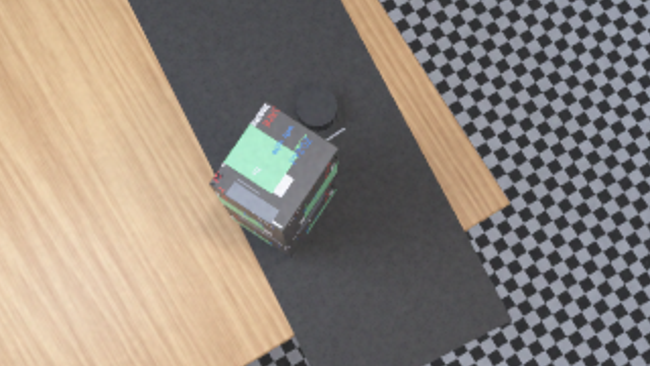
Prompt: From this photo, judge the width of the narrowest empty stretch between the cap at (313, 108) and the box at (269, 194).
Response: 1.9 inches.

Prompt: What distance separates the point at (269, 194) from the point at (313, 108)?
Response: 10.3 inches.

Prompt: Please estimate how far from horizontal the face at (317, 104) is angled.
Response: 0°.

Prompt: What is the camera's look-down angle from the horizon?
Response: 78°.

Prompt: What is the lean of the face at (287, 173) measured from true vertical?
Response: 90°.

